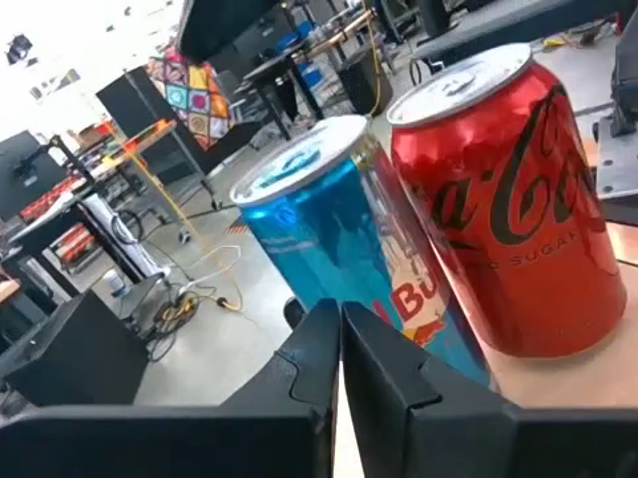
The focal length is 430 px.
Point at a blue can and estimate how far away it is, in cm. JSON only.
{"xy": [323, 226], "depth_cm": 12.9}
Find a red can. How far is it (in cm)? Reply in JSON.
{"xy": [509, 214], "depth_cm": 14.9}
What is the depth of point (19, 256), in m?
2.715
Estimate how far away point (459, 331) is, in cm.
15.7
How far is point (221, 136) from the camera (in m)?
5.485
